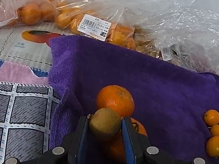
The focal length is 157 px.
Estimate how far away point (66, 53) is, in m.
0.18
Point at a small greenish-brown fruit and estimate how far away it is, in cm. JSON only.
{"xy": [105, 124], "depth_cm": 11.0}
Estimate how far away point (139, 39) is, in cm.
30.8
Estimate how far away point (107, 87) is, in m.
0.16
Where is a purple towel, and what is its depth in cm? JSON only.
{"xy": [158, 87], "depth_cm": 25.3}
